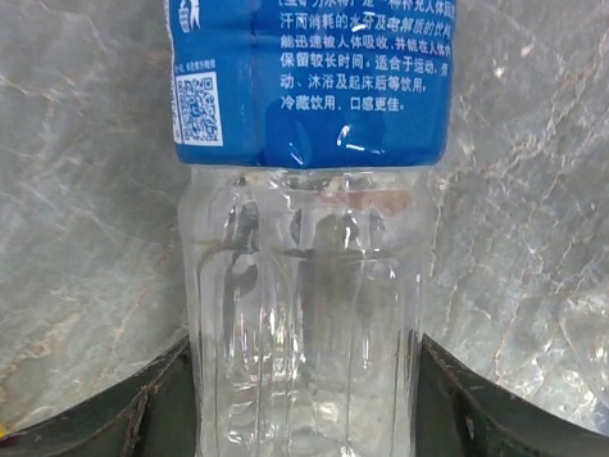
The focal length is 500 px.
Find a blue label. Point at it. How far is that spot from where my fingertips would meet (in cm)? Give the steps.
Where the fingertips would meet: at (307, 347), depth ≈ 14.9 cm
Blue label: at (304, 68), depth ≈ 9.0 cm
Forward = object depth − fingertip depth = 9.0 − 14.9 = -5.9 cm
Right of the fingertips ≈ 0.0 cm
Down from the fingertips ≈ -5.8 cm
Distance = √(forward² + right² + down²) = √((-5.9)² + 0.0² + (-5.8)²) = 8.3 cm
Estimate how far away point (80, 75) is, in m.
0.147
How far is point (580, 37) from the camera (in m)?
0.160
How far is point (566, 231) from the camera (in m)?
0.178
